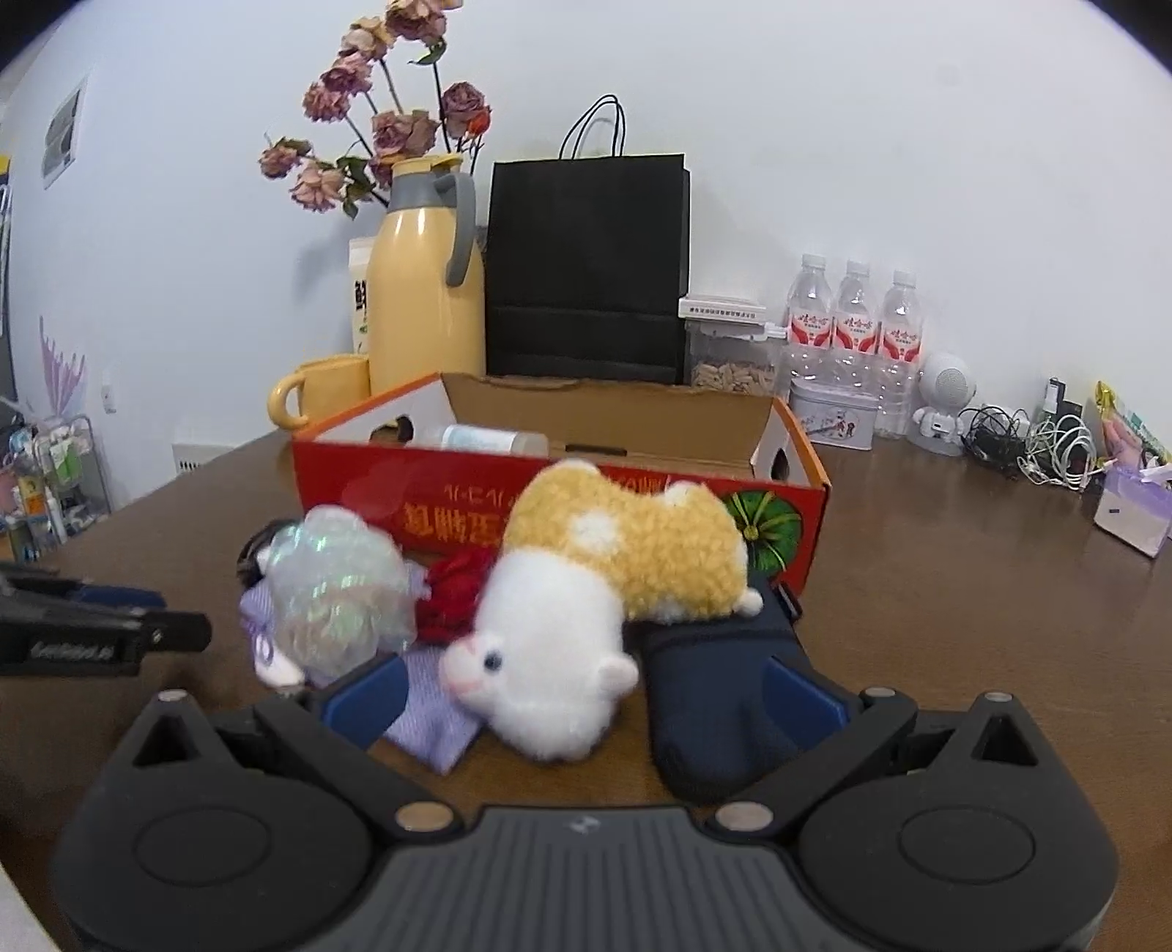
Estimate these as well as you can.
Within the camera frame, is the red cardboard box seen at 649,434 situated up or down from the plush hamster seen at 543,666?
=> up
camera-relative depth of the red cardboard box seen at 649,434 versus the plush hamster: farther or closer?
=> farther
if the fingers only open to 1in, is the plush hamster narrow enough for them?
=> No
